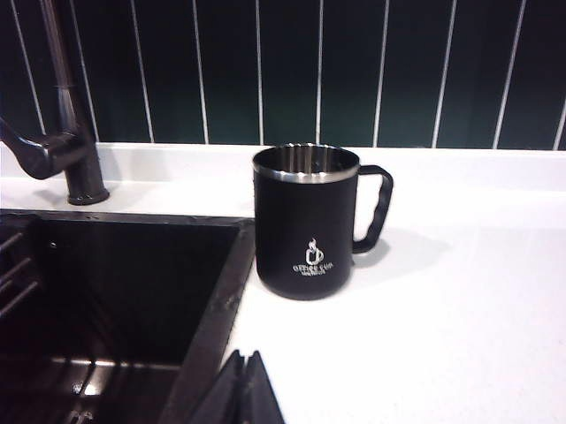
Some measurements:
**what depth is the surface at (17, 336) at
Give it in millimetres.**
It's 528 mm away.

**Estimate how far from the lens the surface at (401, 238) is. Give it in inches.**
16.8 in from the camera.

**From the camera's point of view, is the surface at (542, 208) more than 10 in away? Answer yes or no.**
yes

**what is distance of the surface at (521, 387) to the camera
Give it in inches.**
Depth: 9.8 in.

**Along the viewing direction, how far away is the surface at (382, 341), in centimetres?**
I'd say 28.6 cm.

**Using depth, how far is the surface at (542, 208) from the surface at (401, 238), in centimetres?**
roughly 20.2 cm

